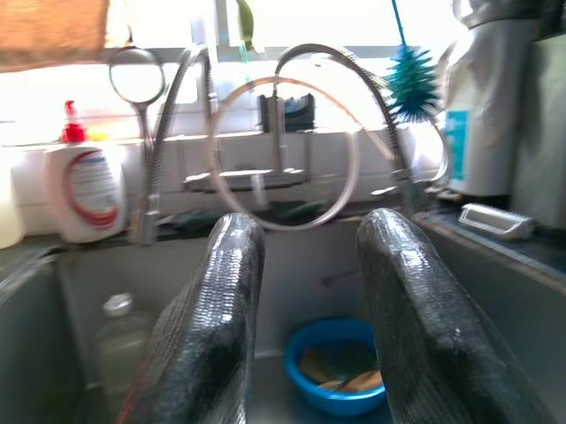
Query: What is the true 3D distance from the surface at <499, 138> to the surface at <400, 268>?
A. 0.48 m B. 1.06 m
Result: A. 0.48 m
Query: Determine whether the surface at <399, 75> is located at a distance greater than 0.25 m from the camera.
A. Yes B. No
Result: A. Yes
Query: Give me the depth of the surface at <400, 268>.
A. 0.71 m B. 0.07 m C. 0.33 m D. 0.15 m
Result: B. 0.07 m
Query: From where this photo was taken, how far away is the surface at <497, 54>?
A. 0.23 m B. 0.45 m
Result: B. 0.45 m
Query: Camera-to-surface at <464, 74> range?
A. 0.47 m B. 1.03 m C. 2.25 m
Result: A. 0.47 m
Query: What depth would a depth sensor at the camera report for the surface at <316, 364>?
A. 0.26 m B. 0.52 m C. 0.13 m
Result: B. 0.52 m
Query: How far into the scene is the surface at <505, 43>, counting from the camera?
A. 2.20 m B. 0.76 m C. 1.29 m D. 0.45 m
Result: D. 0.45 m
